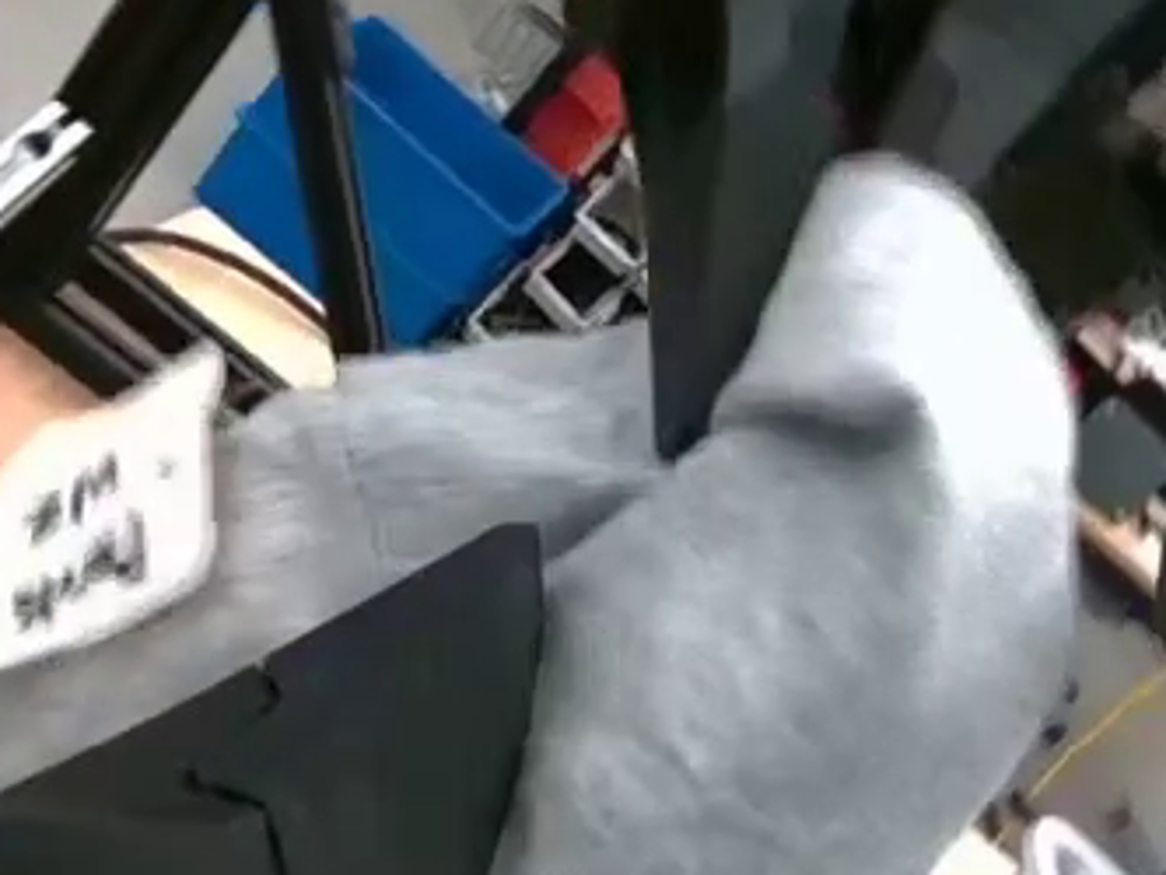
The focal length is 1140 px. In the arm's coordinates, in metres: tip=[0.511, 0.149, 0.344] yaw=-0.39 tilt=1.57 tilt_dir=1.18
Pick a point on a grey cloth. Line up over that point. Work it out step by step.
Grey cloth: pixel (803, 505)
Going straight down, the gripper lands at: (847, 566)
Error right in the picture ≈ -0.008 m
Error up in the picture ≈ -0.003 m
Picture right, in the arm's axes = (cos(yaw), sin(yaw)) = (cos(-0.39), sin(-0.39)) = (0.925, -0.380)
Picture up, in the arm's axes = (-sin(yaw), cos(yaw)) = (0.380, 0.925)
Move = error right · picture right + error up · picture up = -0.008 · (0.925, -0.380) + (-0.003) · (0.380, 0.925) = (-0.009, 0.000) m
Goal = tip + move = (0.511, 0.149) + (-0.009, 0.000) = (0.502, 0.149) m
Length of the move = √((-0.009)² + 0.000²) = 0.009 m
Lined up to begin with (within 0.02 m)? 0.009 < 0.02, so yes
